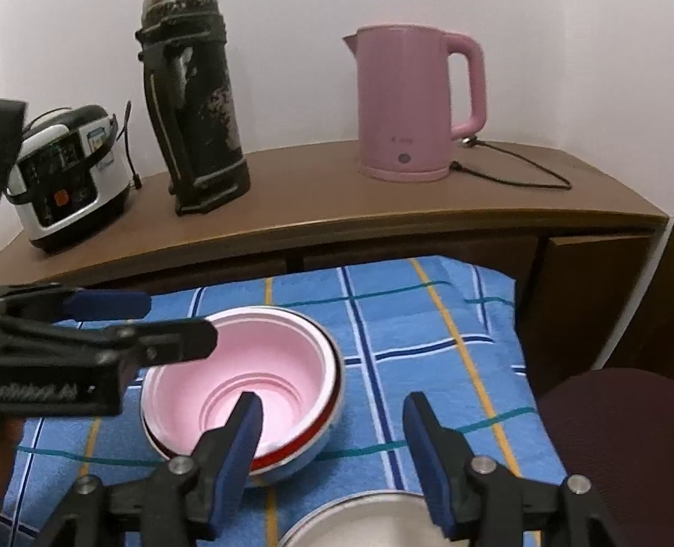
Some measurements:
- How far into the scene is the spot at (436, 543), counting from the camera? I need it in millimeters.
- 119 millimetres
- I want the one farther from the camera, the spot at (148, 224) or the spot at (295, 460).
- The spot at (148, 224)
- How far is the spot at (567, 295) from where the picture was taken? I need it in millimeters.
- 395 millimetres
